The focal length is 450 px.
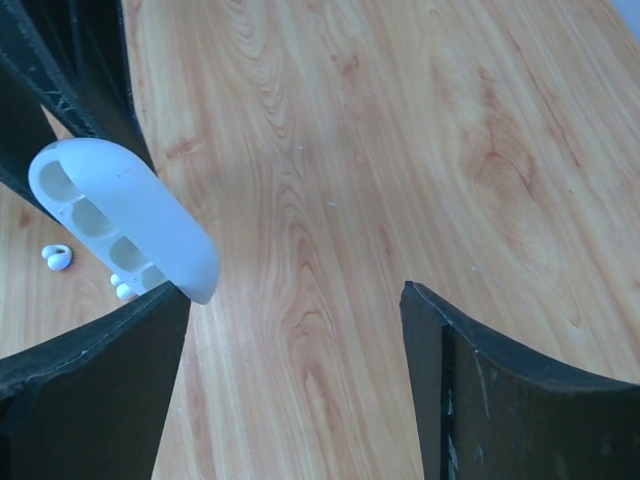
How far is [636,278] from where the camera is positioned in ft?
1.071

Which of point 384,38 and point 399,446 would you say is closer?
point 399,446

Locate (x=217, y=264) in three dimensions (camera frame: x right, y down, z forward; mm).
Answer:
(-33, 8, 144)

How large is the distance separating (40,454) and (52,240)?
40.7 cm

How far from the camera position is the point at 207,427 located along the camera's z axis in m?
0.336

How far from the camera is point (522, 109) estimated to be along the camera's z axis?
1.269ft

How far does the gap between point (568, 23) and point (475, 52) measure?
0.087 meters

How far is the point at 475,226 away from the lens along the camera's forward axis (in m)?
0.358

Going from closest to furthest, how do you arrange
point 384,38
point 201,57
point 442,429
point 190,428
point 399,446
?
point 442,429 < point 399,446 < point 190,428 < point 384,38 < point 201,57

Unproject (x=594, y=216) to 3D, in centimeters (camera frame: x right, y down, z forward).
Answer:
(21.1, -1.8, 34.6)

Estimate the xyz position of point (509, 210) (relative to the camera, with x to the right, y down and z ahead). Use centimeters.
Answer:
(15.1, -2.3, 35.8)

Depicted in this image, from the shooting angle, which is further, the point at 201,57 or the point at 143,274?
the point at 201,57

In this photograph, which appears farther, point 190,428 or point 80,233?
point 190,428

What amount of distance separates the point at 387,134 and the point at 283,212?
116mm

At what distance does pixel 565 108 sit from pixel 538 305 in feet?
0.570

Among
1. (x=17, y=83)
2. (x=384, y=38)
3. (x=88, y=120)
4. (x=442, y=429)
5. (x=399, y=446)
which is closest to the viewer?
(x=442, y=429)

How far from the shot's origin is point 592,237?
341mm

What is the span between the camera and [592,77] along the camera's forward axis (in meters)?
0.386

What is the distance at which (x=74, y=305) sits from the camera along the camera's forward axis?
1.270ft

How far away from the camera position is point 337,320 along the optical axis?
34.9 centimetres

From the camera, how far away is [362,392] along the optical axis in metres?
0.328

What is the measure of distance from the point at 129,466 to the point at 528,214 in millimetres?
337

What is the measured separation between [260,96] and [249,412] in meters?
0.288
